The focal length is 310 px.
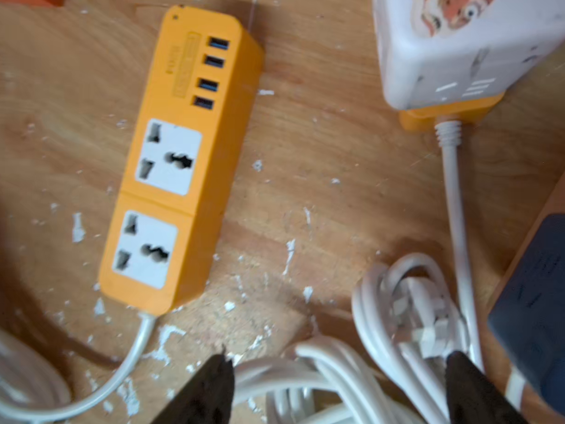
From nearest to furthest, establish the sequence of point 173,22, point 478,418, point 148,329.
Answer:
point 478,418, point 173,22, point 148,329

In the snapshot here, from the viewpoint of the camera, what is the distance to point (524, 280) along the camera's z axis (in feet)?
0.38

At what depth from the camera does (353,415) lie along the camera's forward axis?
0.17 m

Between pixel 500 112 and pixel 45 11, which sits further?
pixel 45 11

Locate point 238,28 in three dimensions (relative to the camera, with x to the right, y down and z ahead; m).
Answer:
(-0.022, -0.092, 0.170)

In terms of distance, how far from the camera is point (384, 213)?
176 millimetres

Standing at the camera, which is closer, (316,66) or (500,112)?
(500,112)

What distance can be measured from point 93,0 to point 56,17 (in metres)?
0.03

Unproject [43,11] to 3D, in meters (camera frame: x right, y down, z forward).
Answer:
(-0.169, -0.136, 0.253)

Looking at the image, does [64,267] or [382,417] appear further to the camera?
[64,267]

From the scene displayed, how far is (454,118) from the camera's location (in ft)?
0.48

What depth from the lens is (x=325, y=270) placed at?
7.45 inches

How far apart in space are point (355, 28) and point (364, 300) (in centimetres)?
14.7

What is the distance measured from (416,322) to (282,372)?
71 mm

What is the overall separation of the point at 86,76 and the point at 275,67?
0.14 m

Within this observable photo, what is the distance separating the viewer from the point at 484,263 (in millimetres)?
159

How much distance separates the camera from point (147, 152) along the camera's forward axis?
191 millimetres

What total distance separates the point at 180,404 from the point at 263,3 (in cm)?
20.3

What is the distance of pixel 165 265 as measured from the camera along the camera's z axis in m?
0.19

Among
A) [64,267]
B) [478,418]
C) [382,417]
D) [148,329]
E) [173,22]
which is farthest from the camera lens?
[64,267]

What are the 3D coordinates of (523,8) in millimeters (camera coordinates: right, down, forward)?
(68, -54, 74)

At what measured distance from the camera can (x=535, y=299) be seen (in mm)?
102

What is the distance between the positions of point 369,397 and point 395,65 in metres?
0.14
